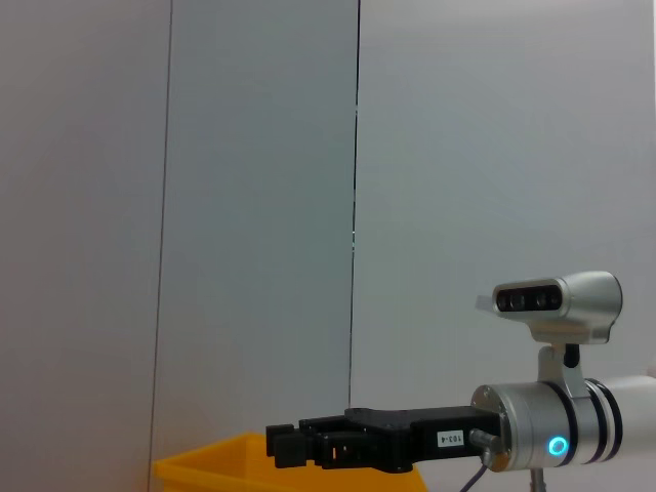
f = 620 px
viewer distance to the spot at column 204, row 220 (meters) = 0.639
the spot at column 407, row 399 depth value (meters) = 0.889
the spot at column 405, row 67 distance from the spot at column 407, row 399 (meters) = 0.486
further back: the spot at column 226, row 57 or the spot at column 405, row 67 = spot at column 405, row 67
